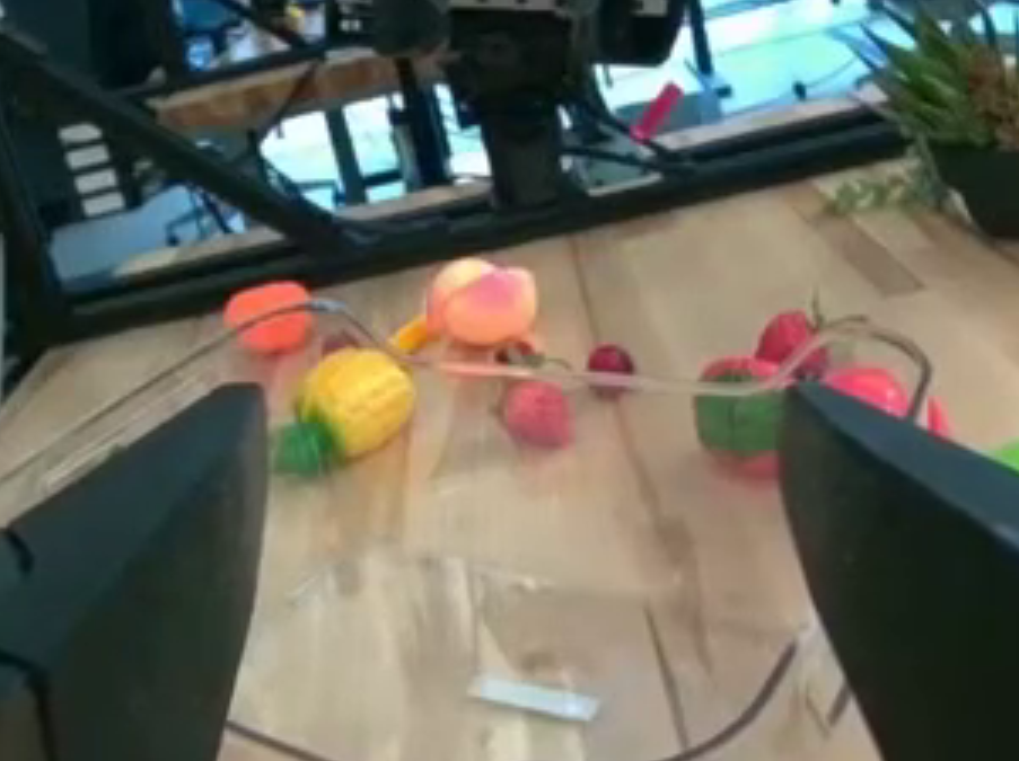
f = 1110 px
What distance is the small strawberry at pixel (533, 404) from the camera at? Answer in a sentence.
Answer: Along the camera's viewing axis, the small strawberry at pixel (533, 404) is 50.8 cm out.
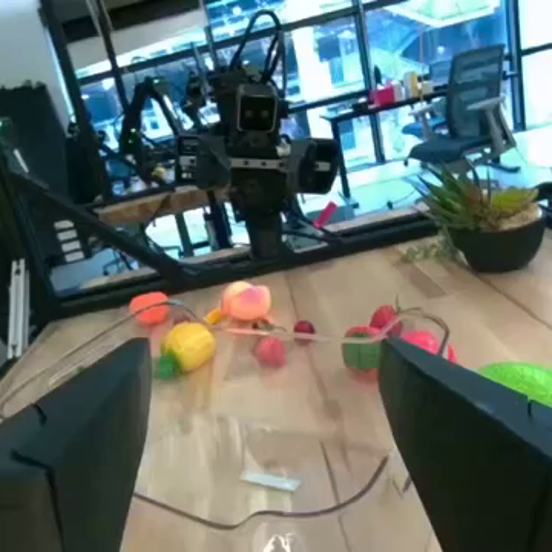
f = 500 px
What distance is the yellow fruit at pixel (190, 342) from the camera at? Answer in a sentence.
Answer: Along the camera's viewing axis, the yellow fruit at pixel (190, 342) is 50.8 cm out.
